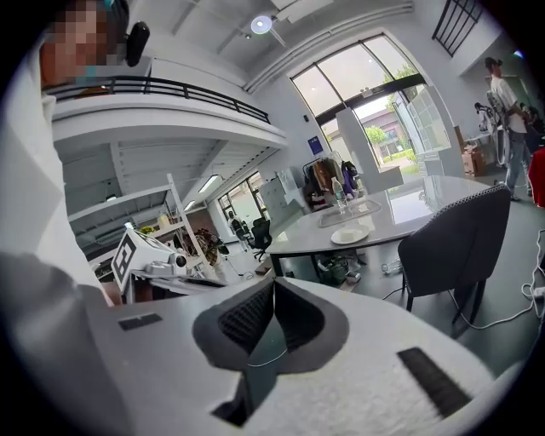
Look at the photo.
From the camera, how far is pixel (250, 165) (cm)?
455.9 cm from the camera.
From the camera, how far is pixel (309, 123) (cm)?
321.3 cm from the camera.
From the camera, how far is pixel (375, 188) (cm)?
172.6 cm from the camera.
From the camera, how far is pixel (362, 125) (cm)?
283.8 cm from the camera.
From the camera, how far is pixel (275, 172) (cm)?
394.4 cm from the camera.
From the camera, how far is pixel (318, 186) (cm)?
317.0 cm from the camera.
